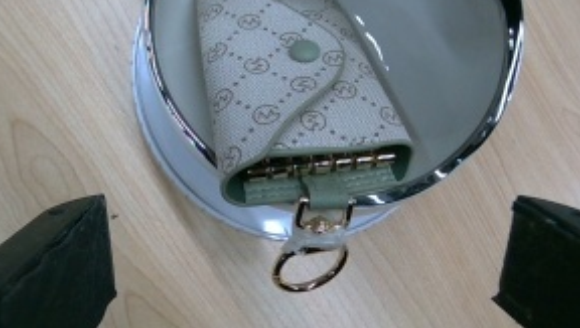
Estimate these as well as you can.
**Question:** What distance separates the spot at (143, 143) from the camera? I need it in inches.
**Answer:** It's about 8.4 in away.

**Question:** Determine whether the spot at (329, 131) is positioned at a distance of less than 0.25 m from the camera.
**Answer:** Yes

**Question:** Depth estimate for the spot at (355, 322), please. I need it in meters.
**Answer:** Roughly 0.229 m from the viewpoint.

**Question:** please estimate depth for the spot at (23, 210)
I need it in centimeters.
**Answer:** Depth: 19.5 cm.

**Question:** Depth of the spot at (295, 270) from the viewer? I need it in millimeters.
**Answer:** The spot at (295, 270) sits about 225 mm away.

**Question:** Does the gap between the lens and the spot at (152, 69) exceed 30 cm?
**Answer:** No

